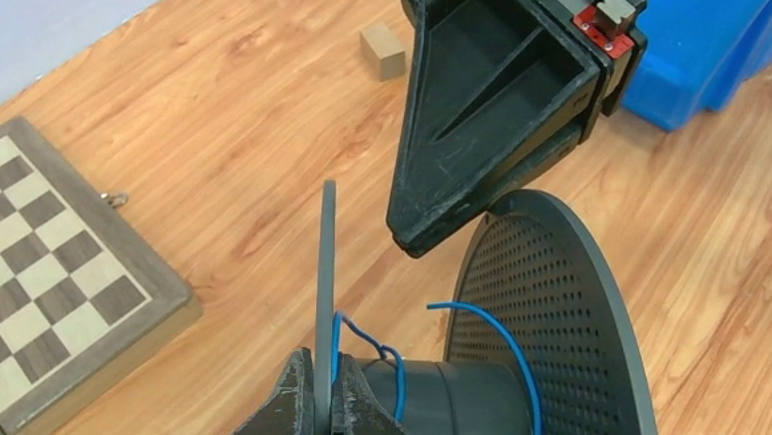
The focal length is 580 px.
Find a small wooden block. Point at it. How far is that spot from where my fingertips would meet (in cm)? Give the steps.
Where the fingertips would meet: pixel (323, 364), depth ≈ 14.9 cm
Small wooden block: pixel (383, 48), depth ≈ 51.0 cm
Ahead = object depth - fingertip depth = 51.0 - 14.9 = 36.1 cm
Right of the fingertips ≈ 4.9 cm
Down from the fingertips ≈ -23.8 cm
Distance = √(ahead² + right² + down²) = √(36.1² + 4.9² + (-23.8)²) = 43.5 cm
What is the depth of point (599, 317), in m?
0.13
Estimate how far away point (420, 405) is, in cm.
16.7
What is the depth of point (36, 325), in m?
0.39
